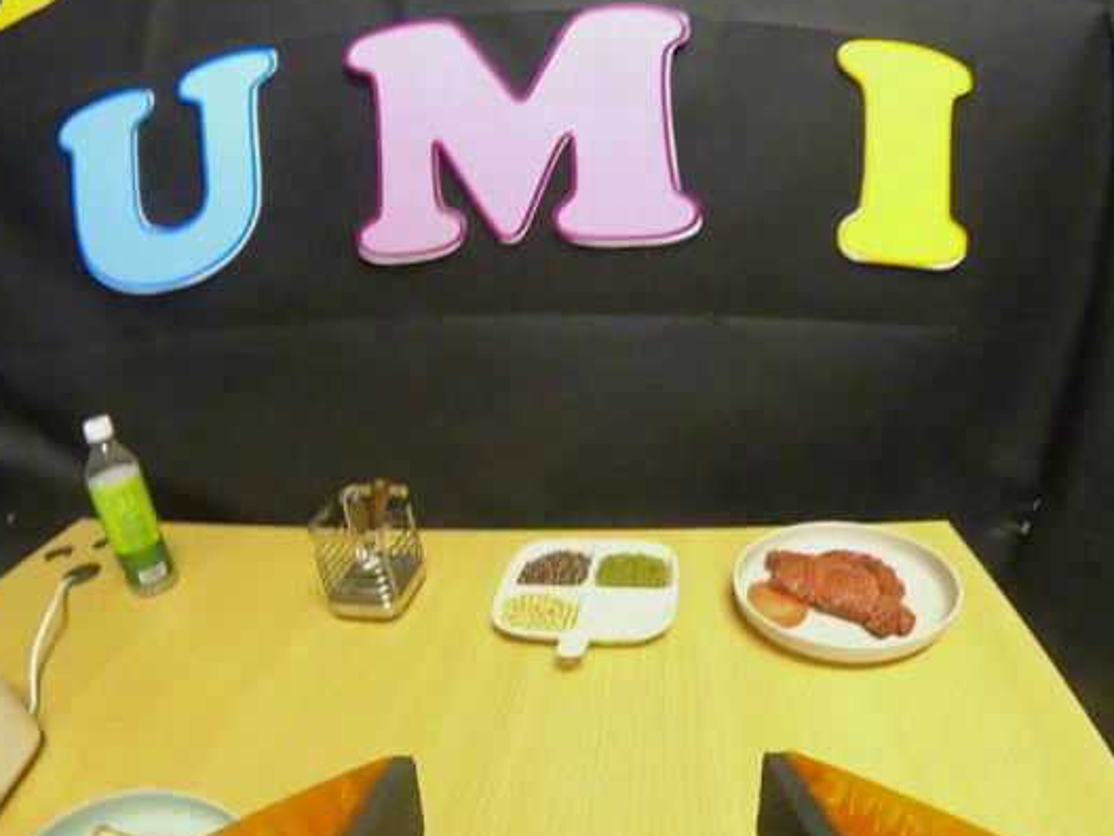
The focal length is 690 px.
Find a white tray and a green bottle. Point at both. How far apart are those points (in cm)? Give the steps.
White tray: pixel (621, 611), depth ≈ 56.7 cm
Green bottle: pixel (114, 473), depth ≈ 58.9 cm
Difference in the image plane ≈ 53.4 cm
Depth difference = 58.9 − 56.7 = 2.2 cm
Distance = √(difference in the image plane² + depth difference²) = √(53.4² + 2.2²) = 53.4 cm
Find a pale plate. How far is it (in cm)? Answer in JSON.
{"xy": [826, 636], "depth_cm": 51.0}
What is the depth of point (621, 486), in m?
0.791
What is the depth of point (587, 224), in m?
0.657
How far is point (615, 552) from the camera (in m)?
0.663
